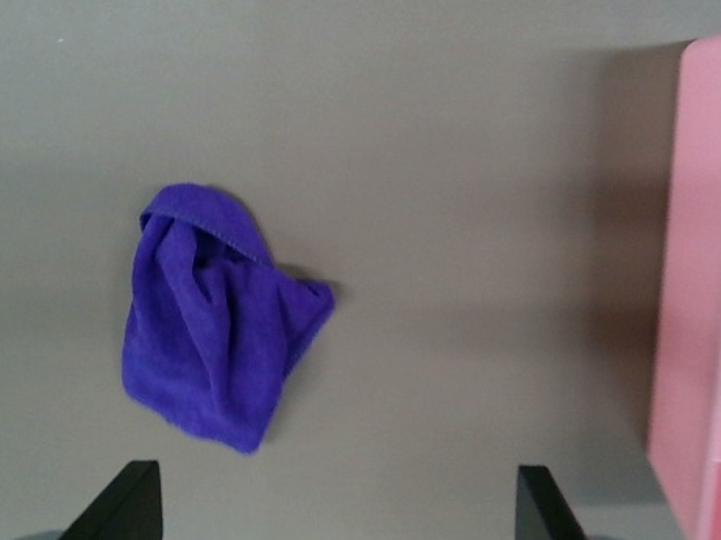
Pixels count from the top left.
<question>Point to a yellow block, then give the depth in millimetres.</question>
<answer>I can't see the yellow block here.</answer>
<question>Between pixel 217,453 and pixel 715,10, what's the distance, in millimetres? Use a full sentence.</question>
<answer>The 3D distance between pixel 217,453 and pixel 715,10 comes to 451 mm.</answer>
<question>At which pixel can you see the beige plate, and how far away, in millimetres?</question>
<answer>I can't spot any beige plate.</answer>
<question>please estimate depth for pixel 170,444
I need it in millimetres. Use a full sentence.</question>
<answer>Seen from the camera, pixel 170,444 lies at a depth of 466 mm.</answer>
